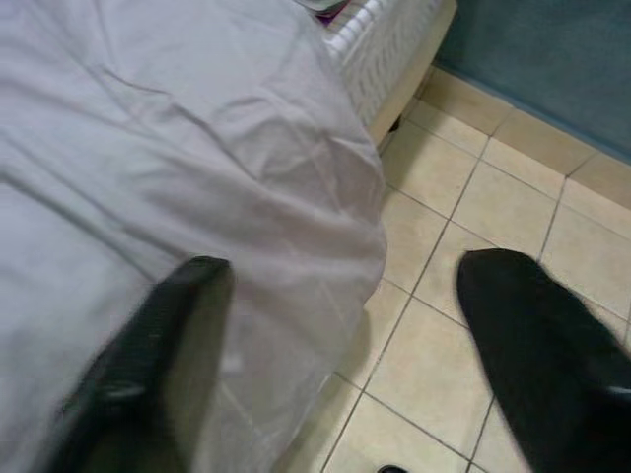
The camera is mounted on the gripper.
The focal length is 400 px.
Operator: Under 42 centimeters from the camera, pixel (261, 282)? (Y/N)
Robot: Y
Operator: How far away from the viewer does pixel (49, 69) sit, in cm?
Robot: It's about 19.6 centimeters away.
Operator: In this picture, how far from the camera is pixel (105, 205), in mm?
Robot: Looks like 179 millimeters.
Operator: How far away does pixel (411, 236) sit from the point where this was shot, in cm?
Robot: Estimated at 76.7 centimeters.
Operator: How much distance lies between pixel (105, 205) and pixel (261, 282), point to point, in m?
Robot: approx 0.096 meters
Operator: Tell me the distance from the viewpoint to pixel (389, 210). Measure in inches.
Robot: I'd say 30.7 inches.
